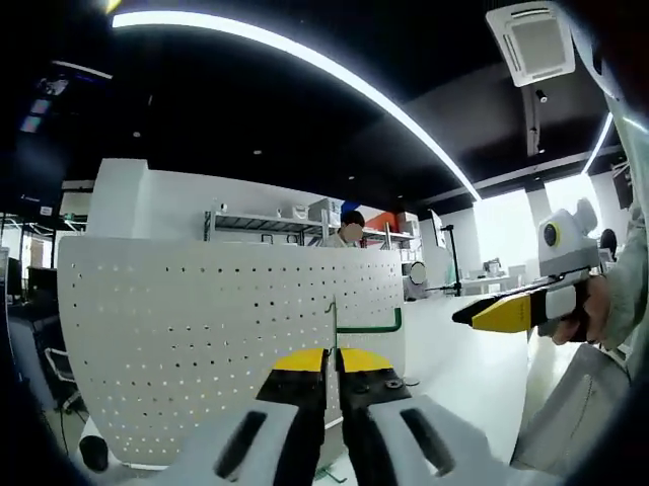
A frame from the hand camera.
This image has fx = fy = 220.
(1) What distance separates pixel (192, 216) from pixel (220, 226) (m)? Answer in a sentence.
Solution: The estimated distance from pixel (220, 226) to pixel (192, 216) is 0.416 metres.
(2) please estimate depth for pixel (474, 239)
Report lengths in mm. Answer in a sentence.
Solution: Relative to the camera, pixel (474, 239) sits at a depth of 4537 millimetres.
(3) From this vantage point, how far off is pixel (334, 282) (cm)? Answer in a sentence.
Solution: The estimated depth of pixel (334, 282) from the camera is 39.2 centimetres.
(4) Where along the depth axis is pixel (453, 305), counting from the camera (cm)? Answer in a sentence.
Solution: From the lens, pixel (453, 305) is about 140.4 centimetres away.
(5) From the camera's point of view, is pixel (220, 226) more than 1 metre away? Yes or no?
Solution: yes
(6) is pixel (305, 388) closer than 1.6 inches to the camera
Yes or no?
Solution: no
